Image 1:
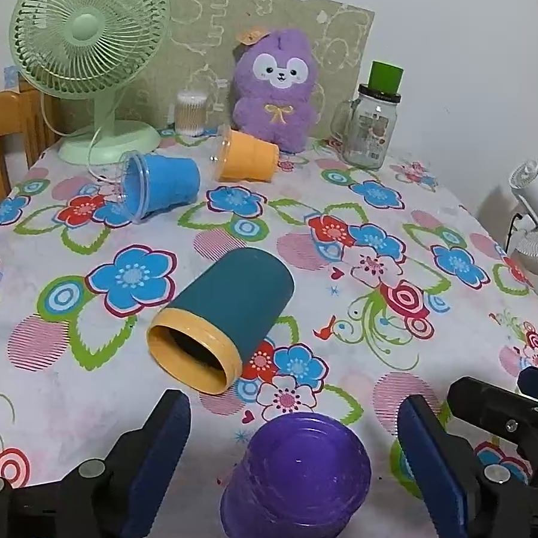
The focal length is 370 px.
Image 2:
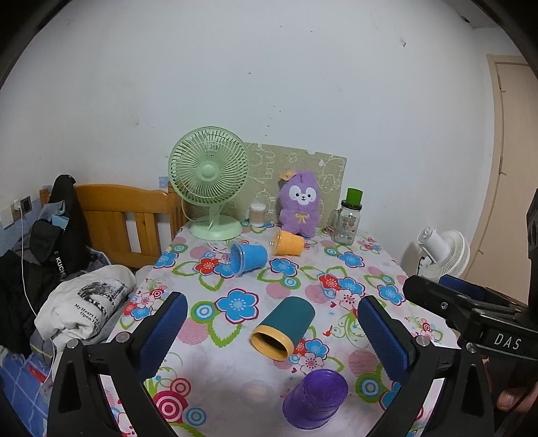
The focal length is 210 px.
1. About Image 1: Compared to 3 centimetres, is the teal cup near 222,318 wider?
yes
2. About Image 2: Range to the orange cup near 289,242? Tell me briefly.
The depth is 54.2 centimetres.
